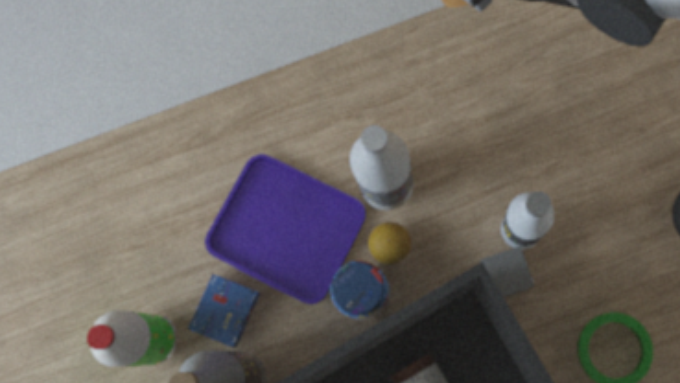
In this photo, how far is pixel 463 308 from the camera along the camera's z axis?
1.31 metres

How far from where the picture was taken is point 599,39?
4.469ft

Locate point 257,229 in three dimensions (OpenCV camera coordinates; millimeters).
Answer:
(-119, 54, 1364)

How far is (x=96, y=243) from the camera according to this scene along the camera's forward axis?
1388 mm

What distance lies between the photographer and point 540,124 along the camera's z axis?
134.9 centimetres

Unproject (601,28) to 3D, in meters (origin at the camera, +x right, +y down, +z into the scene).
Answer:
(0.237, -0.147, 0.808)

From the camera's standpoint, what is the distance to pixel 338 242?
134.8 cm

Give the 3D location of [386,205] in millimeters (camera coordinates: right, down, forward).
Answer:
(66, 19, 1305)

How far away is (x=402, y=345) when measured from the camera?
131.3 cm

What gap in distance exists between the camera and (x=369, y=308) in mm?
1224

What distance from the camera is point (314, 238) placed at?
135.3cm

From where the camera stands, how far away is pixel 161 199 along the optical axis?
1390 mm
